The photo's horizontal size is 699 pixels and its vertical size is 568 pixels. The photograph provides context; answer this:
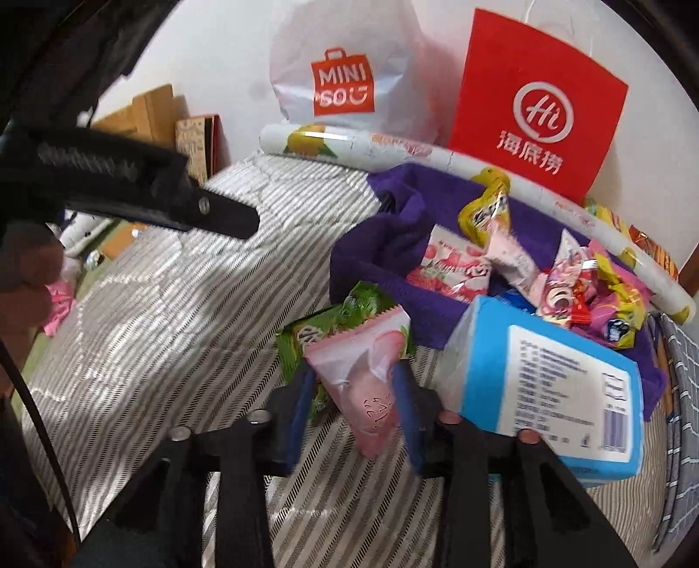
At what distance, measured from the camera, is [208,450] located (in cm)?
6.3

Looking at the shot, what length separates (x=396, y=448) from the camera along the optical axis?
0.448ft

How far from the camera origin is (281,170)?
1.086 feet

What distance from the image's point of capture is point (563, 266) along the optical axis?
0.595 ft

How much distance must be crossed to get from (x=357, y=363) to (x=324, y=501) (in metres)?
0.082

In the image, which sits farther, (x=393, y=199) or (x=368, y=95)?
(x=368, y=95)

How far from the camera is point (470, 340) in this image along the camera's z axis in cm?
12.2

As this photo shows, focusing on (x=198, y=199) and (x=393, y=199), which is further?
(x=393, y=199)

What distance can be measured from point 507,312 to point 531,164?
289mm

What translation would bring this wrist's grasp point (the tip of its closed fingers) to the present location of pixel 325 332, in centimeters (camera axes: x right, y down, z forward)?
(-1.9, -1.5, 3.1)

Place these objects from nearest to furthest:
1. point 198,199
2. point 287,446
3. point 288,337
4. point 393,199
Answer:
point 287,446 < point 198,199 < point 288,337 < point 393,199

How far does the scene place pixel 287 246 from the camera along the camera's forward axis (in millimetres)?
237

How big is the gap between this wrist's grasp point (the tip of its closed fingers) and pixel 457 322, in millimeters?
74

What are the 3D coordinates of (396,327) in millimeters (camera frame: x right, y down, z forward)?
(19, 14, 124)

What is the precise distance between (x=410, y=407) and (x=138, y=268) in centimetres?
27.3

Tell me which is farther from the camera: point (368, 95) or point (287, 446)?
point (368, 95)

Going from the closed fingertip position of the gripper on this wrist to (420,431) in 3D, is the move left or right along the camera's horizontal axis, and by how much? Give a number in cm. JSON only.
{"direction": "right", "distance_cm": 1.8}

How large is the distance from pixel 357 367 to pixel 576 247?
0.239 m

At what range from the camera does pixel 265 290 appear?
0.202m

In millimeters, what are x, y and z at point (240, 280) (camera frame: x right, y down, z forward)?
(-93, -14, 206)

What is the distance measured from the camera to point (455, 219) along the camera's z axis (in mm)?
275

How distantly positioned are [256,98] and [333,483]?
68.8 centimetres

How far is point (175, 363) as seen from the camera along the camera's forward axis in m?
0.154

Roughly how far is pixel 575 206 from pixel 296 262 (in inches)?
14.10

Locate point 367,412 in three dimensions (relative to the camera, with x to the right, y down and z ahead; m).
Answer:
(0.006, 0.055, 0.120)

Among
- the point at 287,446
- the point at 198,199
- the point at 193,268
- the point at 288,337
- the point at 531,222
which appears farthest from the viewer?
the point at 531,222

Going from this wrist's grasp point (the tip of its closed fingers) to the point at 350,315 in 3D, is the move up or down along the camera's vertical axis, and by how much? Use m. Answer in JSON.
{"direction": "up", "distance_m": 0.027}
